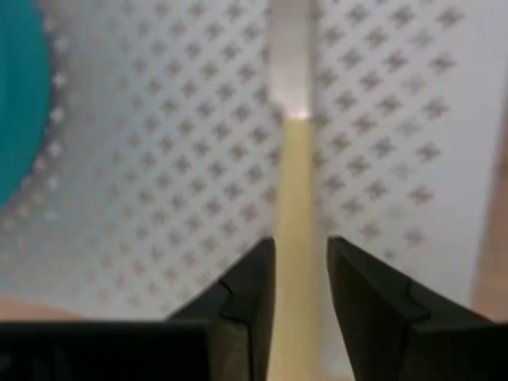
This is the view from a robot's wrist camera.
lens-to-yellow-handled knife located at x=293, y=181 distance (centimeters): 13.5
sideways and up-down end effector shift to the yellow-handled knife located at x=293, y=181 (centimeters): left by 0.0 / up by 1.3
